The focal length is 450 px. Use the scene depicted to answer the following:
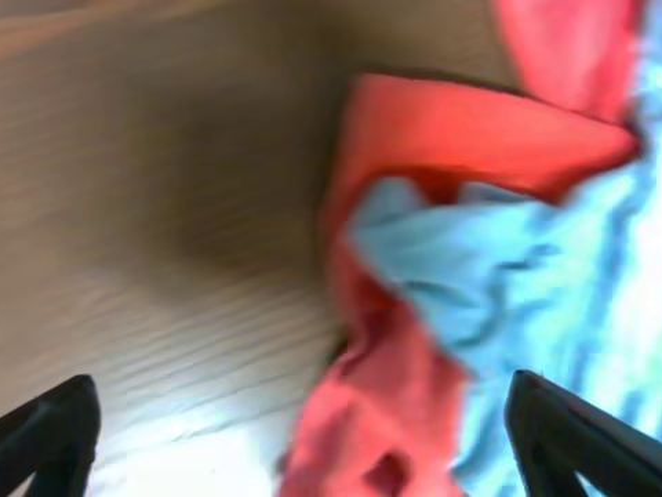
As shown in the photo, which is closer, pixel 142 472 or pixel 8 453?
pixel 8 453

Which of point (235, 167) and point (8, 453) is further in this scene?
point (235, 167)

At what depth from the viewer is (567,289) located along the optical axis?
0.621ft

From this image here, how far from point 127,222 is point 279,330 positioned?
0.072m

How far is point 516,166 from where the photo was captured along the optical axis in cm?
19.4

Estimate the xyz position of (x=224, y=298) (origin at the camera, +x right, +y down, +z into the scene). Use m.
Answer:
(-0.042, 0.020, 0.173)

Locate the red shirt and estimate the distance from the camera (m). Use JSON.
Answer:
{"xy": [455, 138], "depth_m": 0.186}

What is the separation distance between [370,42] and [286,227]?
0.084 m

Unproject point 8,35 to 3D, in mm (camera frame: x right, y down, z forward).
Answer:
(-123, -82, 161)

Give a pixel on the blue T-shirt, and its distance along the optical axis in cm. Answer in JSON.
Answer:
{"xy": [579, 276], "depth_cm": 19.0}

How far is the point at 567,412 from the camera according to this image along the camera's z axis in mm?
79

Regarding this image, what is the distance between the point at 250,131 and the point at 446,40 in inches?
3.61

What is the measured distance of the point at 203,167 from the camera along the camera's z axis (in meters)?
0.173

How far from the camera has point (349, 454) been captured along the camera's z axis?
0.546 feet

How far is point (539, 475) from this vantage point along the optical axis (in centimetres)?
8.8

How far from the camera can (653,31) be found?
7.90 inches

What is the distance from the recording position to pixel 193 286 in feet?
0.561

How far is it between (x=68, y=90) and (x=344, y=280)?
12.9 centimetres

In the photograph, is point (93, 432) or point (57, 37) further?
point (57, 37)
